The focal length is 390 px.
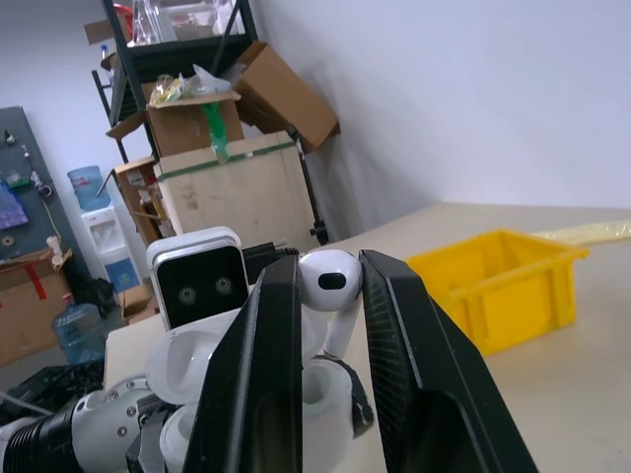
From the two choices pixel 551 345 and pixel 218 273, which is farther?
pixel 551 345

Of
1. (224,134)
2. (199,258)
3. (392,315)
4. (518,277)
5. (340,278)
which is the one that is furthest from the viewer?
(224,134)

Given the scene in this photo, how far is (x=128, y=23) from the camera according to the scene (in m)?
1.284

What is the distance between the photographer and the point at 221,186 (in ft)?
3.458

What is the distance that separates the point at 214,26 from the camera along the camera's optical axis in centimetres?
129.8

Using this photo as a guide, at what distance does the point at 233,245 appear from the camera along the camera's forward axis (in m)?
0.198

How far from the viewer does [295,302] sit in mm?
73

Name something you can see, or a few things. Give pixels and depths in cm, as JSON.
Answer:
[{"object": "earbud", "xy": [329, 280], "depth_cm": 9.6}]

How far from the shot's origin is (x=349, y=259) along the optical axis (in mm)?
98

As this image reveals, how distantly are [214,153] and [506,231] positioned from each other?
77.8 cm

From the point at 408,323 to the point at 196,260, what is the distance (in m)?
0.143

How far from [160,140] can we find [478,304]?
0.873 metres

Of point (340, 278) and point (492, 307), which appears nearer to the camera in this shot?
point (340, 278)

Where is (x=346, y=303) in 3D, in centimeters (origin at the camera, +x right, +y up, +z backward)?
(0.9, -1.7, -9.7)

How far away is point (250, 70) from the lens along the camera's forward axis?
1031 millimetres

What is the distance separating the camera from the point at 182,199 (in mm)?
1008

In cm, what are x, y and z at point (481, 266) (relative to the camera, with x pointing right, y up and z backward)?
(20.6, -3.7, -46.5)

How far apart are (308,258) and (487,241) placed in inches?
16.63
